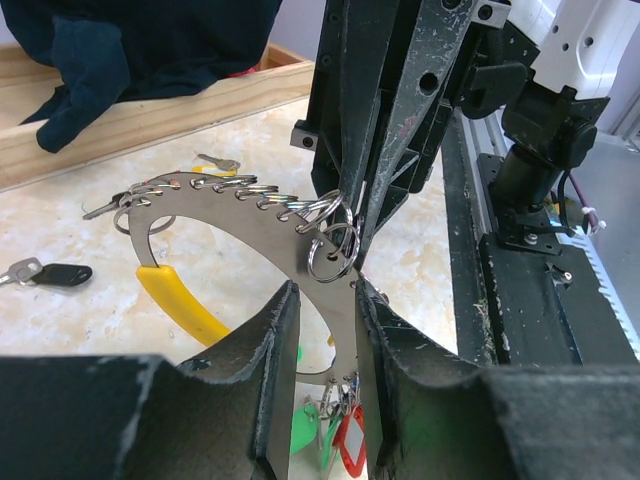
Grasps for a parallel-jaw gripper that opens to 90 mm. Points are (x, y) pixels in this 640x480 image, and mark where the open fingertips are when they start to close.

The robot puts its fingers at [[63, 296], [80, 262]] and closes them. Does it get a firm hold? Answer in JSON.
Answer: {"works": true}

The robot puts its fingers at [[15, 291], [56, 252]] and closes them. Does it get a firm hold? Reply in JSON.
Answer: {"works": false, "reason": "slips"}

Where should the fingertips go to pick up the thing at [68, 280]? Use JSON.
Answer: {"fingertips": [[48, 299], [81, 260]]}

